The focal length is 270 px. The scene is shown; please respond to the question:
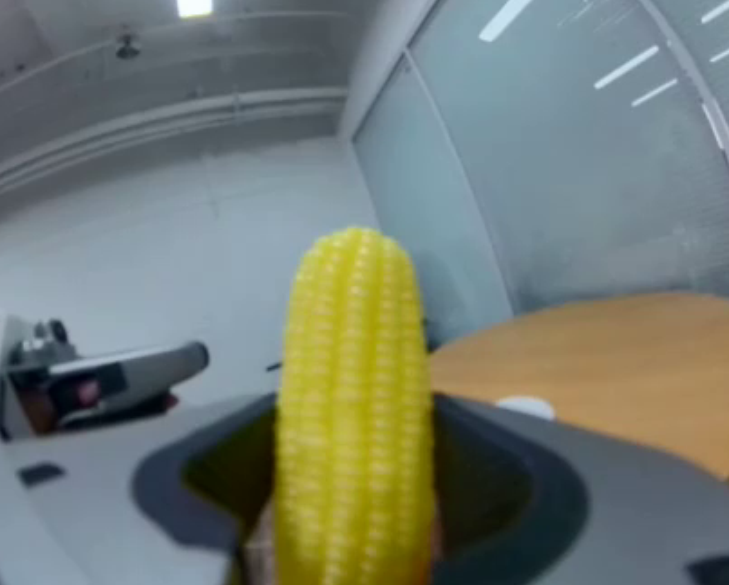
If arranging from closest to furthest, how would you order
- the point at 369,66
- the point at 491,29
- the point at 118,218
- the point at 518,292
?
the point at 491,29, the point at 518,292, the point at 369,66, the point at 118,218

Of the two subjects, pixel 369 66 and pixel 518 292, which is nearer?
pixel 518 292

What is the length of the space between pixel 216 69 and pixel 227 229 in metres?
1.610

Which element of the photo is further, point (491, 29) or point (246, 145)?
point (246, 145)

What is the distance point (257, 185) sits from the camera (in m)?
2.181

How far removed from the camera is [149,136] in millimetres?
1571

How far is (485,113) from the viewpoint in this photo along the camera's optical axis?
105.7 centimetres

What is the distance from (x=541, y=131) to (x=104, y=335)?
3155 millimetres

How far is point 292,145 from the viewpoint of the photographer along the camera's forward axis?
2.295 meters

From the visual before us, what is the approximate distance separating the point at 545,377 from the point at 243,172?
2.511 metres

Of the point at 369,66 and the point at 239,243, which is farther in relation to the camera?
the point at 239,243

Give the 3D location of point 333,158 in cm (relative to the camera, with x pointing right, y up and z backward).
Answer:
(-28.7, 127.3, -239.5)

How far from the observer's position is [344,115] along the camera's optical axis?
7.104 feet

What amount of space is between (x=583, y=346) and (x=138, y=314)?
8.857ft

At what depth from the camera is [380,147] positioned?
6.307ft

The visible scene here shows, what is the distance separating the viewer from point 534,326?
927mm

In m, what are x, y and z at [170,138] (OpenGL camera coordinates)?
(-1.802, 1.403, -1.953)

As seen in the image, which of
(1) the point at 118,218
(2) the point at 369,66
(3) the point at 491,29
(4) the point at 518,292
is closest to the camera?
(3) the point at 491,29

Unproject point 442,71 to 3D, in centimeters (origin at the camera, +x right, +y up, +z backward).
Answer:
(42.7, 115.0, -114.9)

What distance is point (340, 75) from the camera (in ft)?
6.429

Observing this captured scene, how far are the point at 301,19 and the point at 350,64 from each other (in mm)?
762

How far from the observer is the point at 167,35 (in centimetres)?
137.5

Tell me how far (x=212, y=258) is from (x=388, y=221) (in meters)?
1.494
